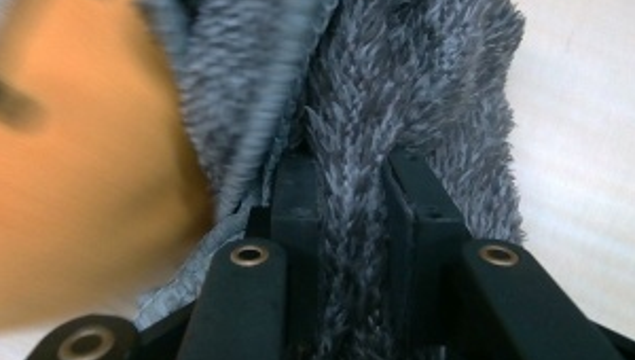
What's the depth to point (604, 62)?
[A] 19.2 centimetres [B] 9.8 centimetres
[A] 19.2 centimetres

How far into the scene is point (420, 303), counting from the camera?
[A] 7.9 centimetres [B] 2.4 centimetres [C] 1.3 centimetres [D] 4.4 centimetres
[A] 7.9 centimetres

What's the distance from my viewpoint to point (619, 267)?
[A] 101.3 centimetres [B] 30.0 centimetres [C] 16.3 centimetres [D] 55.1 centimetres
[C] 16.3 centimetres

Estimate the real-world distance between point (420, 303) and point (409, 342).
0.7 centimetres

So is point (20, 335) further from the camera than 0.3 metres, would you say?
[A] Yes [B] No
[B] No

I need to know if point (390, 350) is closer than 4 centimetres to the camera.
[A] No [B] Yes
[A] No

